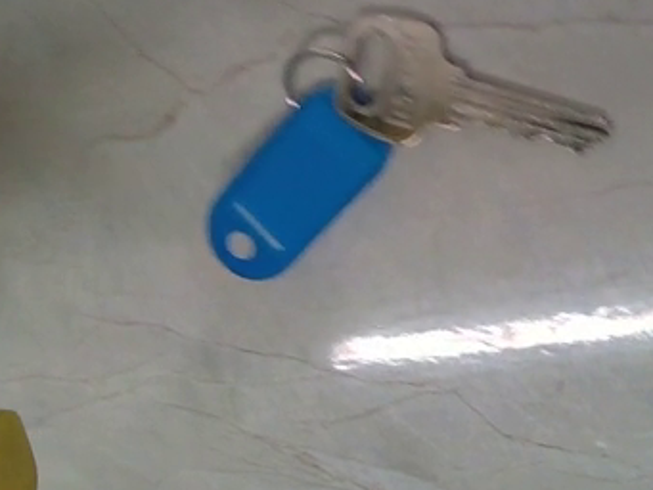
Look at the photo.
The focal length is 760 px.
Input: Gripper-to-silver blade near (525, 106) alignment offset, please. A rough figure will do.
Output: Right 1 inch; up 1 inch
Input: Is the blue plastic tag near (295, 201) on the gripper's right or left side?
Output: Left
Input: Tell me whether the jaws would still fall short of the blue plastic tag near (295, 201) once pushed 4 inches along their axis.
Output: No
